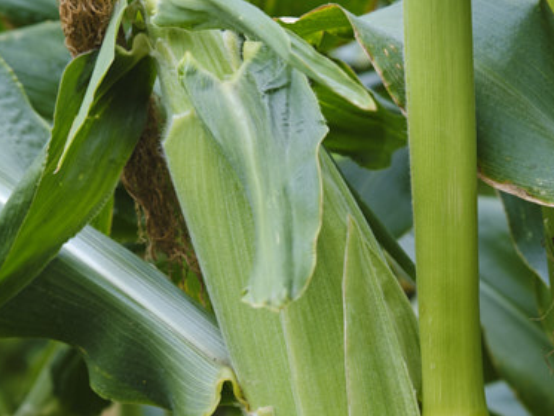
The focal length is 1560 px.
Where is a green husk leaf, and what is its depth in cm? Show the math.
Pixel: (268, 164)
Edge pixels: (247, 42), (297, 297)
Apparent size = √((297 − 247)² + (297 − 42)²) = 260 px
Real size ≈ 7.1 cm
Depth = focal length × real size ÷ apparent size = 1560 × 7.1 ÷ 260 = 42.6 cm
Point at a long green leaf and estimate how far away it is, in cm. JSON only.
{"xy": [517, 97], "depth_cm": 47.7}
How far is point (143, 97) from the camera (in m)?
0.481
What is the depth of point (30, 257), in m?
0.464
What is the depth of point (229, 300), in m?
0.446
